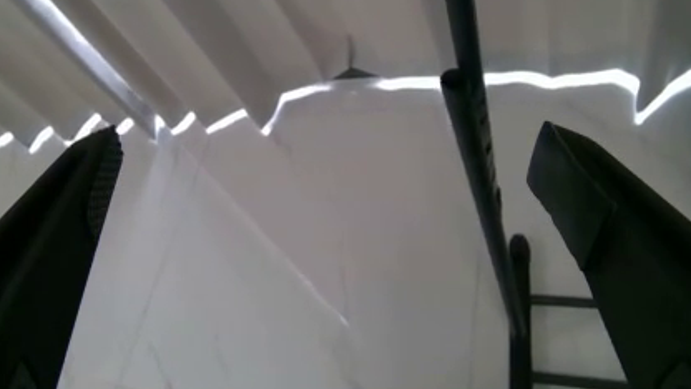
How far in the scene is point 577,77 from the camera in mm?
1248

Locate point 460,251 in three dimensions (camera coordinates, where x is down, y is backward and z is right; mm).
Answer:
(118, -1169, 237)

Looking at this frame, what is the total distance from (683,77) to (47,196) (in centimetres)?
130.7

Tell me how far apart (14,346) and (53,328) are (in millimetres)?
24

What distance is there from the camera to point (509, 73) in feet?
4.225

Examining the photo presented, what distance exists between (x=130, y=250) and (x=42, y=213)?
1352 millimetres

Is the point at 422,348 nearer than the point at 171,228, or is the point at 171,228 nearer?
the point at 422,348

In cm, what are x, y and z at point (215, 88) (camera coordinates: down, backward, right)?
(-29.0, -144.1, -35.9)

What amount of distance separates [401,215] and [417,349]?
0.298 m

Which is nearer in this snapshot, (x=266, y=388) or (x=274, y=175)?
(x=266, y=388)

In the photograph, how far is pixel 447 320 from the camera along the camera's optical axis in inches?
43.62

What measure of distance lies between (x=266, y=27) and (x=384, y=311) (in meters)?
0.742

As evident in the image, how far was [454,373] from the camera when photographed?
1.058 m

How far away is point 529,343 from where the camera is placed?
1032 millimetres

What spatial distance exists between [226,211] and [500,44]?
77.6 cm

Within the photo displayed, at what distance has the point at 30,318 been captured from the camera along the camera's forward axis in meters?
0.148

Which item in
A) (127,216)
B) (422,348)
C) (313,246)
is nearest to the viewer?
(422,348)

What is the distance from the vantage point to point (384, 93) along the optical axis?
1.419 m

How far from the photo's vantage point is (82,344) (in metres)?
1.318

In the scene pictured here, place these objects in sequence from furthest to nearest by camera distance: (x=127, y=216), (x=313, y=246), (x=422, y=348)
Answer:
1. (x=127, y=216)
2. (x=313, y=246)
3. (x=422, y=348)

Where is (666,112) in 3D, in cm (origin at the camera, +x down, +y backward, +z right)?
(-17.2, -117.5, 65.9)

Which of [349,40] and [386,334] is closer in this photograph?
[386,334]

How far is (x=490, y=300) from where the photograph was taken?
3.614 feet
